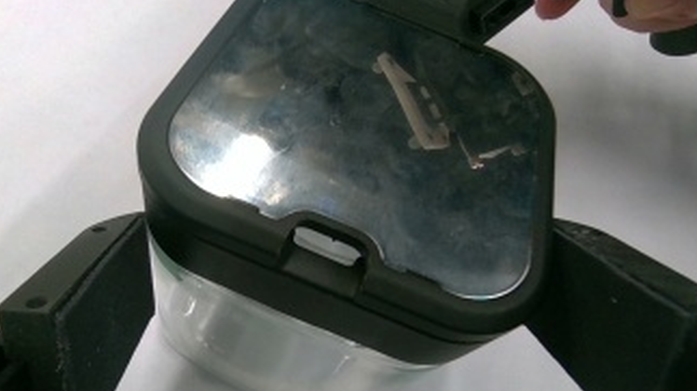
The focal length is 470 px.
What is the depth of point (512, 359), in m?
0.165
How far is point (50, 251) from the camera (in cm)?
15.3
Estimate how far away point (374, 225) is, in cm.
8.1
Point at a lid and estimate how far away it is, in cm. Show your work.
Location: (354, 124)
Endpoints: (180, 76), (547, 226)
Size in the image = √((547 - 180)² + (226 - 76)²) = 396 px
Physical size ≈ 7.3 cm
Depth = focal length × physical size / size in the image = 470 × 7.3 / 396 = 8.7 cm
